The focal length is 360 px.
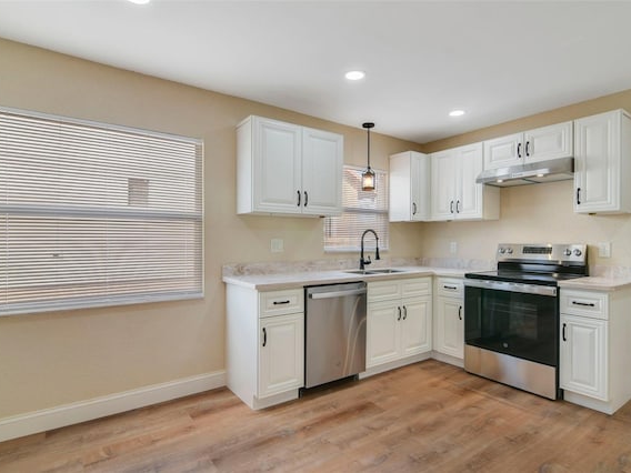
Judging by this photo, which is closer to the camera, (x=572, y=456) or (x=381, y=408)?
(x=572, y=456)

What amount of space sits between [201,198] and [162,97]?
0.85 m

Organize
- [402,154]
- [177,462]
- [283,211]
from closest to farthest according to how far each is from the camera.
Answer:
[177,462] → [283,211] → [402,154]

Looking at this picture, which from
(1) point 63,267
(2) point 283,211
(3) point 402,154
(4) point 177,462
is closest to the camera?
(4) point 177,462

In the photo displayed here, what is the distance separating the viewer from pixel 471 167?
12.6 ft

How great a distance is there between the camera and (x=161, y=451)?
87.7 inches

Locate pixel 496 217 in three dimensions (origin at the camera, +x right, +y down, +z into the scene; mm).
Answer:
(1952, -210, 3894)

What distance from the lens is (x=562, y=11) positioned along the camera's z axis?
6.55 feet

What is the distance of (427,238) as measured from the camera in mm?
4732

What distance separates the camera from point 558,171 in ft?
10.0

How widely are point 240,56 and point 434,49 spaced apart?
1.33 metres

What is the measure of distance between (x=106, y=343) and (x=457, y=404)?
2699 mm

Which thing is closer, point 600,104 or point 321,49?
point 321,49

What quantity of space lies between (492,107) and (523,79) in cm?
61

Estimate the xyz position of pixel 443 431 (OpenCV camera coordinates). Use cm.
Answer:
(87, 132, 245)

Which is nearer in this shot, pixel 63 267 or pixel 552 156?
pixel 63 267

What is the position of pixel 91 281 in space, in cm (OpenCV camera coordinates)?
(-161, 32, 263)

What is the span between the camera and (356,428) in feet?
8.17

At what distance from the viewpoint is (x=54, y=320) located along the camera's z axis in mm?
2494

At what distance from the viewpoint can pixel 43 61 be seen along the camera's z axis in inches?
97.9

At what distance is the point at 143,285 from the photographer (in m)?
2.85

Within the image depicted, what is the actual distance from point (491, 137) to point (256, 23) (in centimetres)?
296

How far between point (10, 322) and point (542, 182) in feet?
14.8
